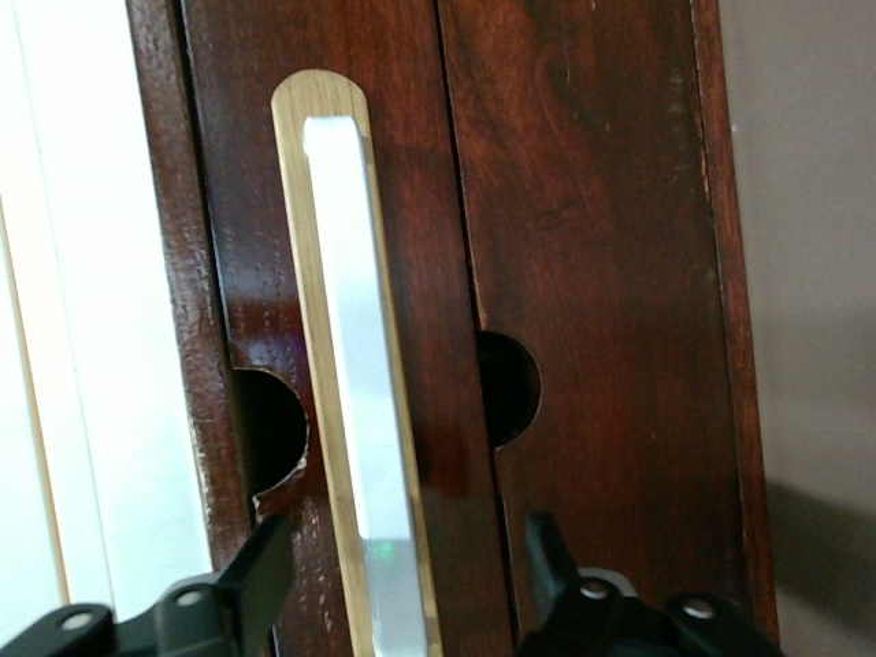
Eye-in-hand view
Distance from the claw tips to the handle at pixel <360, 344> is estimated at 6 cm.
